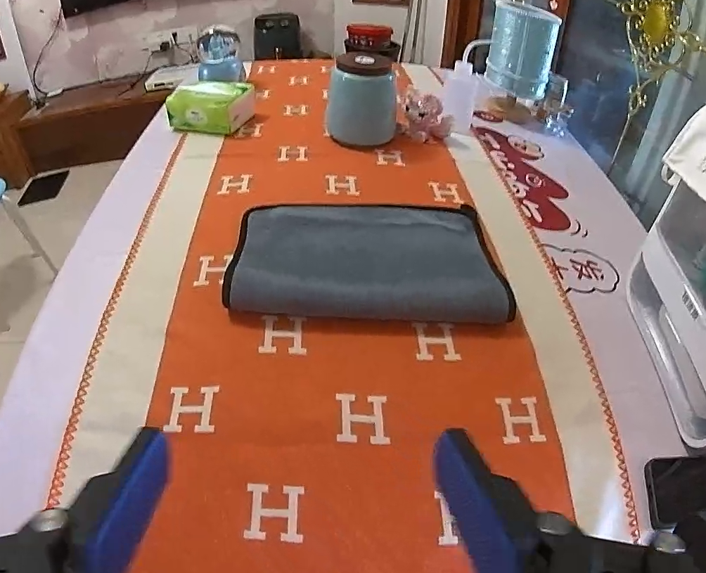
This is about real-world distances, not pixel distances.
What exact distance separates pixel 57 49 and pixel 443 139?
7.921 feet

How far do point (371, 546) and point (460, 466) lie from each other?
0.784ft

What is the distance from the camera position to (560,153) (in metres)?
0.762

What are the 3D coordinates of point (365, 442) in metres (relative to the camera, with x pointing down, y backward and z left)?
(0.129, -0.343, -0.012)

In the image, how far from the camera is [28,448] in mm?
296

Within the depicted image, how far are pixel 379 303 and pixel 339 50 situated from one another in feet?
6.793

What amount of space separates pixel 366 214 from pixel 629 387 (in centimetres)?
37.7

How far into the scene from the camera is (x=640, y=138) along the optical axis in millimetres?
755

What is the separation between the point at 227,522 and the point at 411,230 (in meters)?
0.377

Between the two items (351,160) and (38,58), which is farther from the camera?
(38,58)

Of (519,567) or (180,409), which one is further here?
(180,409)

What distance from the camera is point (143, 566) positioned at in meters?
0.248

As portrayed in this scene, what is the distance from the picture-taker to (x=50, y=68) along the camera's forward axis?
1.873m

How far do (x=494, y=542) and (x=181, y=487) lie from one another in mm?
300

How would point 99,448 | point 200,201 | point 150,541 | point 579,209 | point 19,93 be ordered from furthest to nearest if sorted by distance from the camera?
1. point 19,93
2. point 579,209
3. point 200,201
4. point 99,448
5. point 150,541

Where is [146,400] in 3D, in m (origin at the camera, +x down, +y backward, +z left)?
(0.102, -0.350, 0.186)

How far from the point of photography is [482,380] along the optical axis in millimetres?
395

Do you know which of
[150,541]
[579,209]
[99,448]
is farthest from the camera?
[579,209]

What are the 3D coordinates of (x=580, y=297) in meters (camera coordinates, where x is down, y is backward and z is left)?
(0.009, -0.486, -0.284)

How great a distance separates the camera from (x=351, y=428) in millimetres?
351

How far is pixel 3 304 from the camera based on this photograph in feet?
4.348

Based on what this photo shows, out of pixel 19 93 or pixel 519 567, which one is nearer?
pixel 519 567

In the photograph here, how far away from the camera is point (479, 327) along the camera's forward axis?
43.9 centimetres
